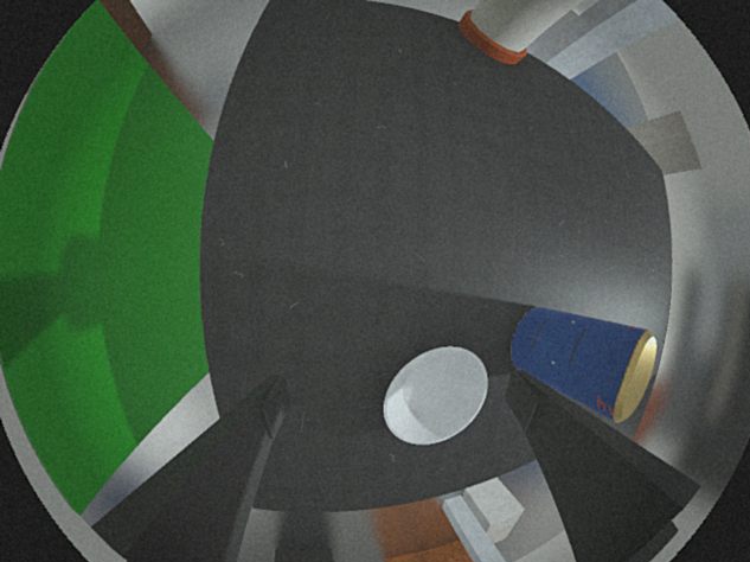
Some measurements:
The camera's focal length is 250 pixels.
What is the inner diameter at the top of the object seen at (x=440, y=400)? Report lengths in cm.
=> 8
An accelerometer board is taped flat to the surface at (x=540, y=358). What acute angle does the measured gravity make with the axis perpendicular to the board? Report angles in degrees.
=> 90
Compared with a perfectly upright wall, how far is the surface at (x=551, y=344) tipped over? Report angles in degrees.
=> 0
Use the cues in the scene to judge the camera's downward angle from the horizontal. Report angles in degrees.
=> 79
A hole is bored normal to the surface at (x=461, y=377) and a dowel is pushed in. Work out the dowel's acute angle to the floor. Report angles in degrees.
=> 44
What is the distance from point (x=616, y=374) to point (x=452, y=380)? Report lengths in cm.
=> 13
